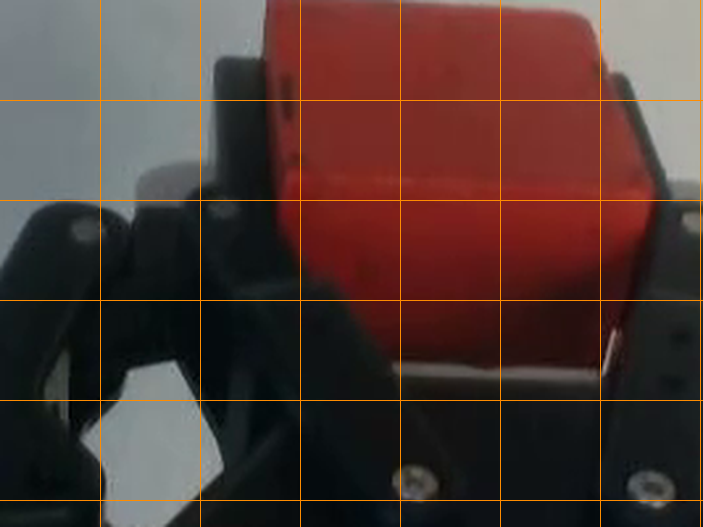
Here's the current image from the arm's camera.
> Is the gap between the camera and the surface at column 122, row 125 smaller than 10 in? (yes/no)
no
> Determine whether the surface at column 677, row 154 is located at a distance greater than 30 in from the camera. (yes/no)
no
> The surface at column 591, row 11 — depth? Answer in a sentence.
The depth is 16.5 in.
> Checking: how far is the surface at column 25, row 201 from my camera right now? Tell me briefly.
Maybe 17.2 in.
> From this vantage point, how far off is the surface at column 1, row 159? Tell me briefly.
16.8 in or so.
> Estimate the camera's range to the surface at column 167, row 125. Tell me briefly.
About 16.8 in.
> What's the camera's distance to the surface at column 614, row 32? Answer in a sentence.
I'd say 16.7 in.
